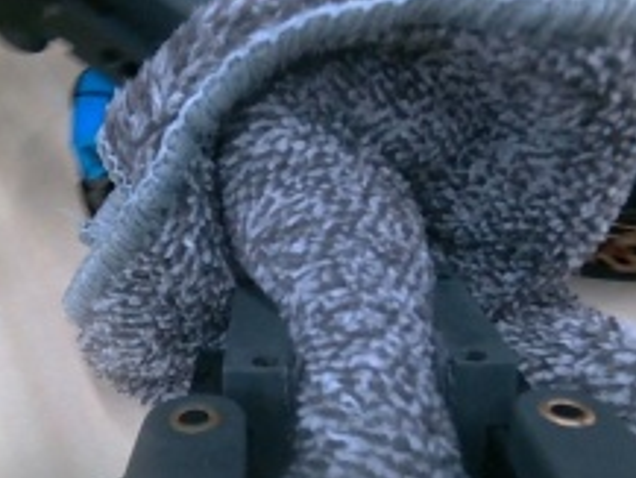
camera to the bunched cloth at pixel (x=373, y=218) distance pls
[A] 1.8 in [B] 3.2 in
[B] 3.2 in
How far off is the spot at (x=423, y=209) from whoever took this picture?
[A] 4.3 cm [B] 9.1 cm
[B] 9.1 cm
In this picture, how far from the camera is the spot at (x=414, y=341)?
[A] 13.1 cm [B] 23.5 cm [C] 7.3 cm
[C] 7.3 cm
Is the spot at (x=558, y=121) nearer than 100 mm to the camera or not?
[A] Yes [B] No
[A] Yes
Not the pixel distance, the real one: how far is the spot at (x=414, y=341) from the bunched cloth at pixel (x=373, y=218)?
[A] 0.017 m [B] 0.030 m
[A] 0.017 m
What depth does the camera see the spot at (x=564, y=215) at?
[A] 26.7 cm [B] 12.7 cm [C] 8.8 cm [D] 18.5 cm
[C] 8.8 cm
